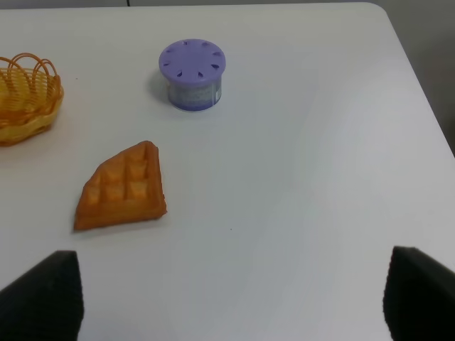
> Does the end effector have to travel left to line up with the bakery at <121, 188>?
Yes.
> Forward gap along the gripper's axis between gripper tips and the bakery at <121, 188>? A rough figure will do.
Still 27 cm.
